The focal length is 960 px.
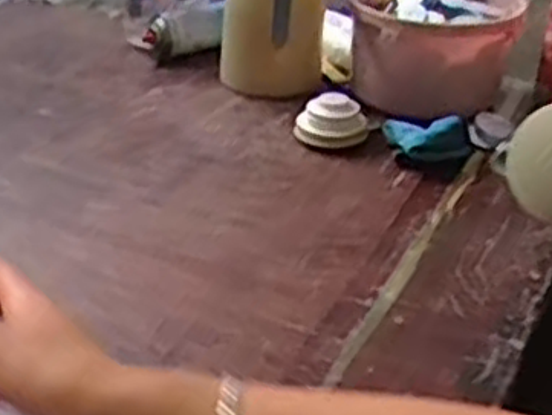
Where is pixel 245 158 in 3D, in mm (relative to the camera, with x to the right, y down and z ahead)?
(-36, -56, 1115)

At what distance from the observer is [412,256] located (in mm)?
970

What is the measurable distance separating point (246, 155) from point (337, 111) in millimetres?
129

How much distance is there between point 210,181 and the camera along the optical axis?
106.9cm

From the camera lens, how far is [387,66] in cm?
127.4

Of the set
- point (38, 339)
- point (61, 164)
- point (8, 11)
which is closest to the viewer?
point (38, 339)

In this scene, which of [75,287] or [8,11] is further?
[8,11]

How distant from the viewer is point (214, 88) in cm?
133.1

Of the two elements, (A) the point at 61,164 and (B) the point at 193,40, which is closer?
(A) the point at 61,164

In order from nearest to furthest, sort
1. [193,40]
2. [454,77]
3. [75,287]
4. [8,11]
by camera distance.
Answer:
[75,287], [454,77], [193,40], [8,11]

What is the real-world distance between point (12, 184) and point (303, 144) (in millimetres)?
350

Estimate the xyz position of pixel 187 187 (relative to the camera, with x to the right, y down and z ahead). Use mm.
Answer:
(-98, -22, 1054)

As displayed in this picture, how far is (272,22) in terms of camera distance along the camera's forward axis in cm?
126.7

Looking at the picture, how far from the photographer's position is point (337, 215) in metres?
1.034

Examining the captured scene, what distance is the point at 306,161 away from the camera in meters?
1.119

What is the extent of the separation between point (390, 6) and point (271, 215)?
421 millimetres

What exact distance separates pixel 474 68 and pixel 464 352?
503mm

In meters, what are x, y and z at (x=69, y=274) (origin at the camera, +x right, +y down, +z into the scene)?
(-0.195, 0.063, 0.890)

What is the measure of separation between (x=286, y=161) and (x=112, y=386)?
27.75 inches

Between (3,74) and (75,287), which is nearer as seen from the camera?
(75,287)

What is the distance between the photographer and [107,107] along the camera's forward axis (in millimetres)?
1275

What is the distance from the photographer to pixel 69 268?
89.9 centimetres

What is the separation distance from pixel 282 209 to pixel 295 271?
0.117 metres
